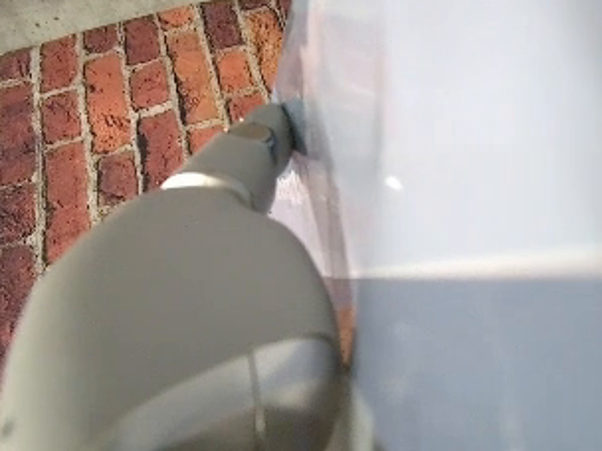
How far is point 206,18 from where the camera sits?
2.673 feet

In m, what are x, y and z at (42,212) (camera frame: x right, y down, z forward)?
(-0.346, -0.018, 0.658)

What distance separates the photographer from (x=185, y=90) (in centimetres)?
73.9

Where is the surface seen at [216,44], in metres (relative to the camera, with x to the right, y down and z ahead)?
(-0.141, -0.292, 0.783)

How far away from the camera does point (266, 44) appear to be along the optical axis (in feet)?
2.54

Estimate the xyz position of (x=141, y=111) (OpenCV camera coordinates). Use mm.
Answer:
(-244, -166, 728)

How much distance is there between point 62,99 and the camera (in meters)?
0.76

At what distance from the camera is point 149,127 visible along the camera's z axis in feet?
2.33

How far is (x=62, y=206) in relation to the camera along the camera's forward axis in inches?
25.94

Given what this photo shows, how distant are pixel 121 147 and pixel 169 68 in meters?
0.16

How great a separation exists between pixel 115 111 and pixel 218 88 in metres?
0.16

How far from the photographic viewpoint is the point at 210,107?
71.7cm

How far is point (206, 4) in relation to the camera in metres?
0.83

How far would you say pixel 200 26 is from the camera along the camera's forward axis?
80.6cm
